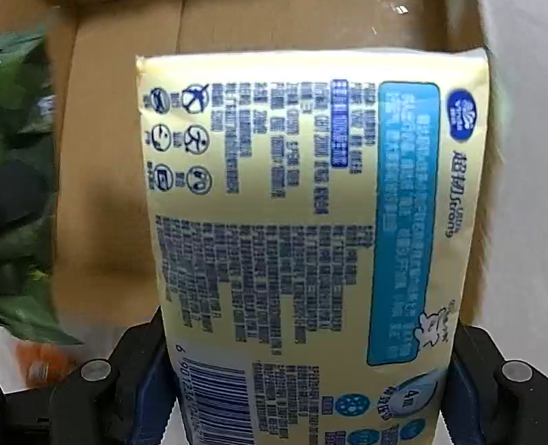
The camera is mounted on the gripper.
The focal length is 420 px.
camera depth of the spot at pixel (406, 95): 6.3 cm.
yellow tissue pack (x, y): (309, 235)
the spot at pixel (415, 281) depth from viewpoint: 7.3 cm.
